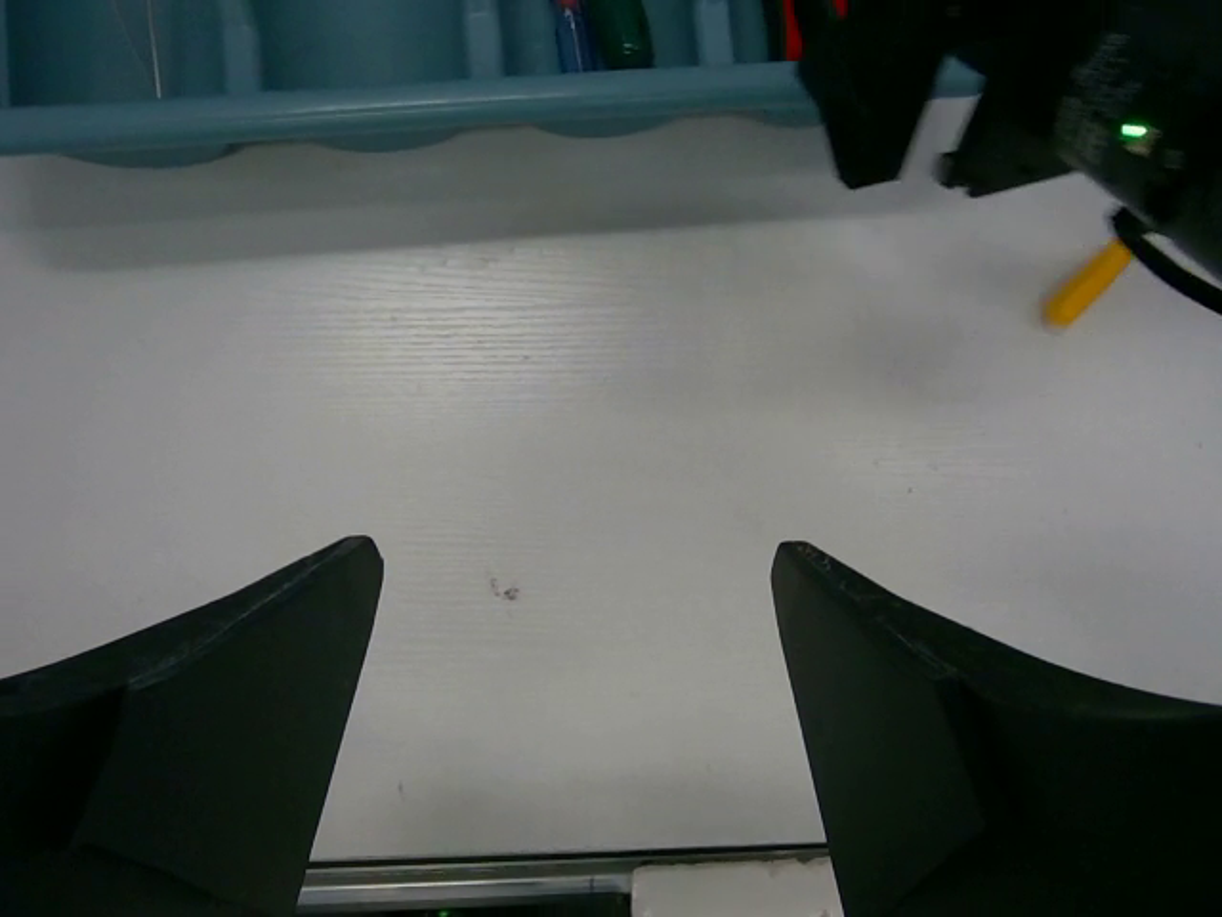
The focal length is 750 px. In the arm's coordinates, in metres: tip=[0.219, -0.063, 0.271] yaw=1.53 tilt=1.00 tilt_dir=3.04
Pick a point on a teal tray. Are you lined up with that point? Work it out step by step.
Teal tray: pixel (107, 81)
Going straight down, the gripper lands at: (550, 555)
Offset right in the image ~ -0.231 m
Offset up in the image ~ 0.239 m
Image right, in the arm's axes = (cos(yaw), sin(yaw)) = (cos(1.53), sin(1.53)) = (0.041, 0.999)
Image up, in the arm's axes = (-sin(yaw), cos(yaw)) = (-0.999, 0.041)
Move = offset right * image right + offset up * image up = -0.231 * (0.041, 0.999) + 0.239 * (-0.999, 0.041) = (-0.248, -0.221) m
Target = tip + move = (0.219, -0.063) + (-0.248, -0.221) = (-0.029, -0.284) m
Length of the move = sqrt((-0.248)**2 + (-0.221)**2) = 0.332 m
Lined up (within 0.02 m)? 0.332 >= 0.02, so no
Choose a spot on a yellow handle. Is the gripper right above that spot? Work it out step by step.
Yellow handle: pixel (1079, 295)
Going straight down, the gripper lands at: (550, 555)
Offset right in the image ~ 0.301 m
Offset up in the image ~ 0.150 m
Image right, in the arm's axes = (cos(yaw), sin(yaw)) = (cos(1.53), sin(1.53)) = (0.041, 0.999)
Image up, in the arm's axes = (-sin(yaw), cos(yaw)) = (-0.999, 0.041)
Move = offset right * image right + offset up * image up = 0.301 * (0.041, 0.999) + 0.150 * (-0.999, 0.041) = (-0.138, 0.307) m
Target = tip + move = (0.219, -0.063) + (-0.138, 0.307) = (0.081, 0.244) m
Length of the move = sqrt((-0.138)**2 + 0.307**2) = 0.337 m
Lined up (within 0.02 m)? 0.337 >= 0.02, so no
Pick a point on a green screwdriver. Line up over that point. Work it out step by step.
Green screwdriver: pixel (621, 33)
Going straight down, the gripper lands at: (550, 555)
Offset right in the image ~ 0.033 m
Offset up in the image ~ 0.282 m
Image right, in the arm's axes = (cos(yaw), sin(yaw)) = (cos(1.53), sin(1.53)) = (0.041, 0.999)
Image up, in the arm's axes = (-sin(yaw), cos(yaw)) = (-0.999, 0.041)
Move = offset right * image right + offset up * image up = 0.033 * (0.041, 0.999) + 0.282 * (-0.999, 0.041) = (-0.280, 0.045) m
Target = tip + move = (0.219, -0.063) + (-0.280, 0.045) = (-0.061, -0.018) m
Length of the move = sqrt((-0.280)**2 + 0.045**2) = 0.284 m
Already lined up (within 0.02 m)? 0.284 >= 0.02, so no
